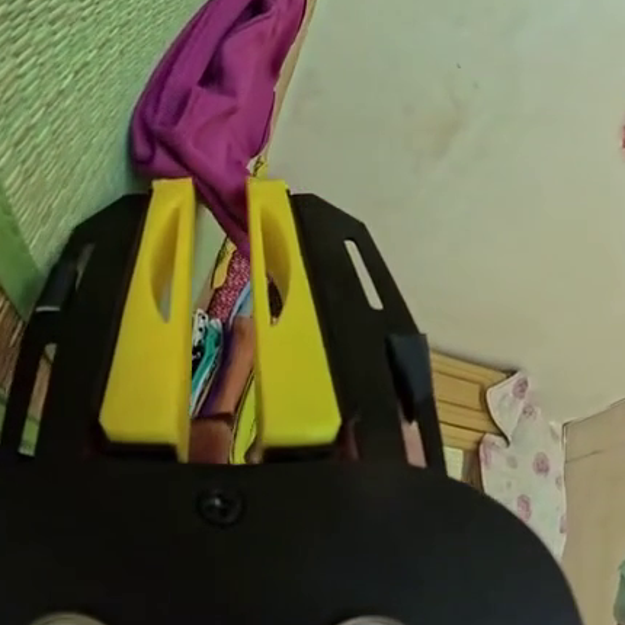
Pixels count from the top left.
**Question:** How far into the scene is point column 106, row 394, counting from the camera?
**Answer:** 2.7 inches.

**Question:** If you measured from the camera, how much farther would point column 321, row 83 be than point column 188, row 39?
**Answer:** 35.7 inches, approximately.

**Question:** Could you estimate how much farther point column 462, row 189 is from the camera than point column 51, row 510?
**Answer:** It's 51.2 inches deeper.

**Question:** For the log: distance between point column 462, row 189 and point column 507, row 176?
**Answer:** roughly 6.4 inches

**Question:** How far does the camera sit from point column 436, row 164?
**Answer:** Depth: 50.4 inches.

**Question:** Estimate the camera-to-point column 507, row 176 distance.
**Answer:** Its depth is about 50.1 inches.

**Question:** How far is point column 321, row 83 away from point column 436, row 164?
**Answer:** Estimated: 18.4 inches.

